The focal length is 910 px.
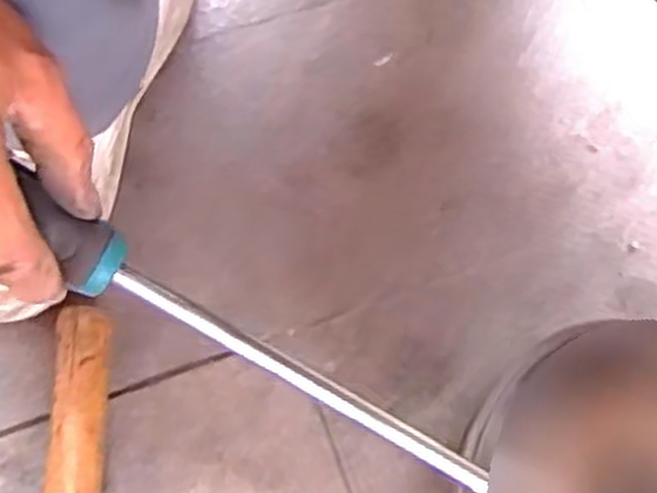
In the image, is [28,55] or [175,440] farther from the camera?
[175,440]

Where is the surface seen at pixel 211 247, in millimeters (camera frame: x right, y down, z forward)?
(-73, 0, 560)

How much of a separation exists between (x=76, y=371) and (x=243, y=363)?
3.93 inches

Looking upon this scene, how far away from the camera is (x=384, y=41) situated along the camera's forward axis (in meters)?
0.615

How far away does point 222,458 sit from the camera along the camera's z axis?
0.538 metres

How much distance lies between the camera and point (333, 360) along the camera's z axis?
1.841 feet

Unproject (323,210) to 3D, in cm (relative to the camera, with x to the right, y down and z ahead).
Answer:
(-0.4, -2.3, 57.6)

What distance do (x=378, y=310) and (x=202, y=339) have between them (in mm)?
109

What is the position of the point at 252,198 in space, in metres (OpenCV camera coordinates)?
(-0.049, -0.031, 0.575)

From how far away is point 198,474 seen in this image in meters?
0.534

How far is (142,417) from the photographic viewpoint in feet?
1.760

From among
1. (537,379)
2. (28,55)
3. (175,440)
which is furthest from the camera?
(175,440)

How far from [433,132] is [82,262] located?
0.317m

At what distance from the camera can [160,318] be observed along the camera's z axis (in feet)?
1.796

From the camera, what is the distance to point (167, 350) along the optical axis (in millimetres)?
545

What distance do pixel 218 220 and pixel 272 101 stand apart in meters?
0.090

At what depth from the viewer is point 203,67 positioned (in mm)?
593

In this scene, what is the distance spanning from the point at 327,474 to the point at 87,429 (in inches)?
5.57

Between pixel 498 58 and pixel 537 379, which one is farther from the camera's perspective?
pixel 498 58

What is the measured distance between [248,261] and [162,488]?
0.141 m

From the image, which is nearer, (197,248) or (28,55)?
(28,55)

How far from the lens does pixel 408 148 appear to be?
0.594 meters

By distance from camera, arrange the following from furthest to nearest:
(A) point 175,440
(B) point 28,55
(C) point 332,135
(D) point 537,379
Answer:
1. (C) point 332,135
2. (A) point 175,440
3. (D) point 537,379
4. (B) point 28,55
